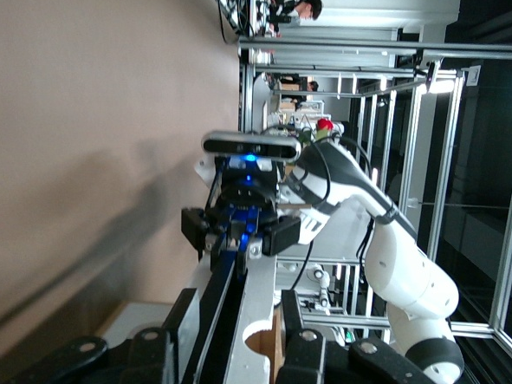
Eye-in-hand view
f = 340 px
aim check on the handle at <219, 306>, tolerance 2 inches
Return JSON. Answer: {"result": true}
